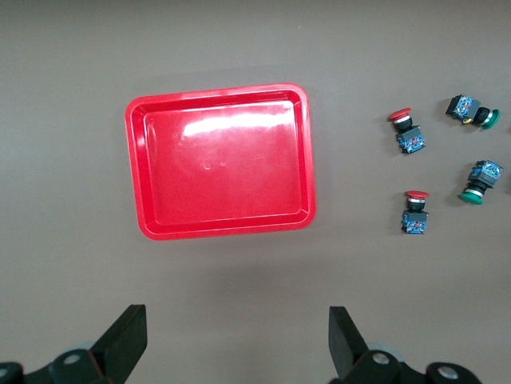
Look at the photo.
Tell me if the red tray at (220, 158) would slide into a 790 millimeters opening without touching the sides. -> Yes.
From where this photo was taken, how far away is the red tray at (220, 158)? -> About 587 millimeters.
